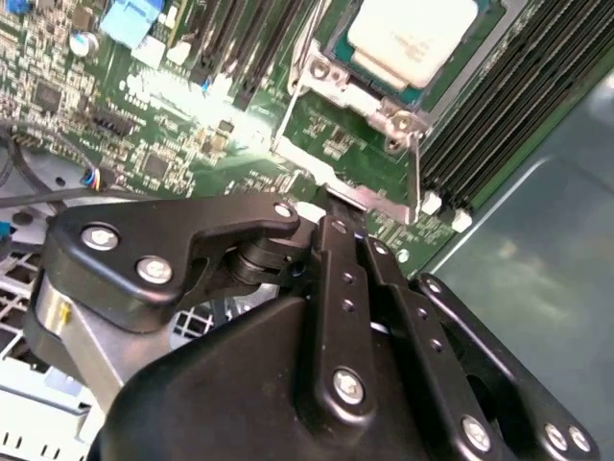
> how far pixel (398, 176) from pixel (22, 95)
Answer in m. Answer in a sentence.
The direct distance between pixel (398, 176) and pixel (22, 95) works out to 0.191 m.
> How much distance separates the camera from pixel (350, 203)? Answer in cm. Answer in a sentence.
The estimated depth of pixel (350, 203) from the camera is 15.3 cm.
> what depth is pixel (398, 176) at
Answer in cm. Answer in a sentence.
Along the camera's viewing axis, pixel (398, 176) is 20.1 cm out.
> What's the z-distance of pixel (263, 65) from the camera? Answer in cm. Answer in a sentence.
From the lens, pixel (263, 65) is about 17.2 cm away.
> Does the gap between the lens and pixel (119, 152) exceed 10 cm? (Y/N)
Y
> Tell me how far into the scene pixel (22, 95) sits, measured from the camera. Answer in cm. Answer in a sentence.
From where the picture was taken, pixel (22, 95) is about 18.3 cm away.
